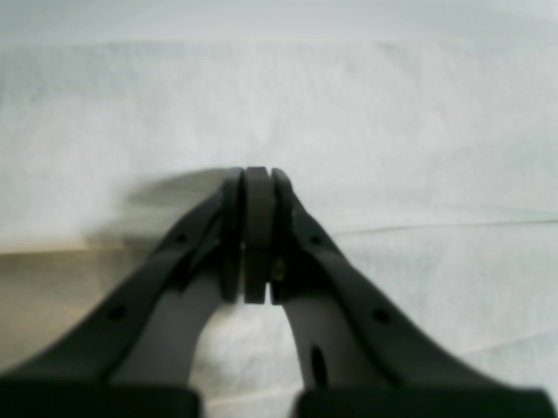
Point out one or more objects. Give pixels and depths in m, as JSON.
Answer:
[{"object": "flat cloth", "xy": [336, 115], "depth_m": 0.138}]

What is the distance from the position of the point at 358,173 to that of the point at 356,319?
87 millimetres

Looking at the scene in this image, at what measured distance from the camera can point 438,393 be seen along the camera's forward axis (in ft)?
0.143

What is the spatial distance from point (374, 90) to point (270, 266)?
9.3 cm

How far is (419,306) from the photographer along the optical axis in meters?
0.149

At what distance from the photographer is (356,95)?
140 millimetres

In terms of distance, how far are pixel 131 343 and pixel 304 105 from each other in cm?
11.2

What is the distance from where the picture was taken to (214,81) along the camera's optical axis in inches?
5.09

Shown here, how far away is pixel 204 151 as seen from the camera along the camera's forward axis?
5.03 inches

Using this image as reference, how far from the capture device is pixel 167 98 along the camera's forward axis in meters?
0.125

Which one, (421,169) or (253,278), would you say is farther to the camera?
(421,169)

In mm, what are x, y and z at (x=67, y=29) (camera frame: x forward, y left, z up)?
(114, 82, 69)

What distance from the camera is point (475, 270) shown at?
0.154m

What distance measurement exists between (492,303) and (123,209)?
16.9 cm

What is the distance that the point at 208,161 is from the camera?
0.128 m

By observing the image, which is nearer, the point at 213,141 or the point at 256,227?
the point at 256,227

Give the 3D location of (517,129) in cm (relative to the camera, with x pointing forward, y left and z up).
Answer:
(15.8, -11.1, 3.7)
